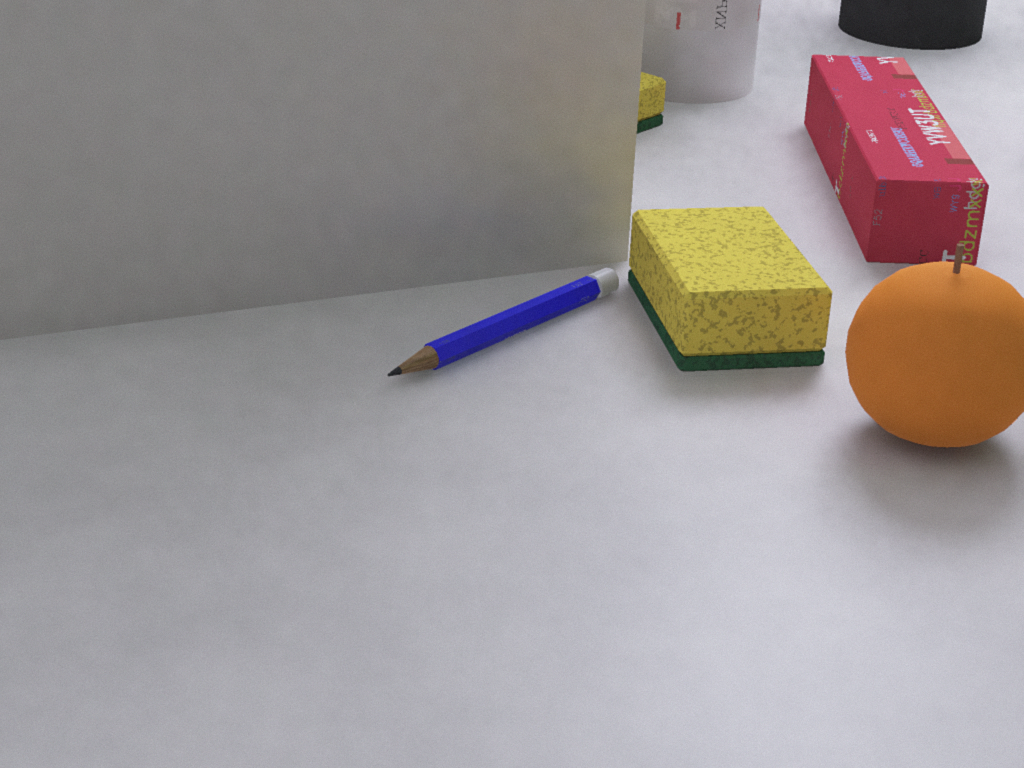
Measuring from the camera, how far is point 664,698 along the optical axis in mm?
509

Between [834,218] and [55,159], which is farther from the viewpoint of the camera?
[834,218]

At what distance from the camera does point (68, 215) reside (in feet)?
2.256

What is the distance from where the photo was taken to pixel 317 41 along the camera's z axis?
0.696 m

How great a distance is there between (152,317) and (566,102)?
0.187m

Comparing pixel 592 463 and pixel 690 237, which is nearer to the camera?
pixel 592 463

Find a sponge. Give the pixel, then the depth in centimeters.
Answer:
(728, 289), 68.6 centimeters

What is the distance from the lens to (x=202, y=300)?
28.48 inches

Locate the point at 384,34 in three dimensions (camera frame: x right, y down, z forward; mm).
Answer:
(-49, -134, 705)

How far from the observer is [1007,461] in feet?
2.104

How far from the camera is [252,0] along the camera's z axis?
26.75 inches

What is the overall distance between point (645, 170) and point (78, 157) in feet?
1.025

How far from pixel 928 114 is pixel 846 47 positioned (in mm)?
249

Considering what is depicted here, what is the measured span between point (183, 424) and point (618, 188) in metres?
0.228

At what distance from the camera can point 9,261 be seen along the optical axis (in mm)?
686

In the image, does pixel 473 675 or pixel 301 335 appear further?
pixel 301 335

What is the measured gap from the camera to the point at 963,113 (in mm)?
997

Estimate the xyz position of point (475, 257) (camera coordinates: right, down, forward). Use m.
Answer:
(-0.015, -0.052, 0.762)
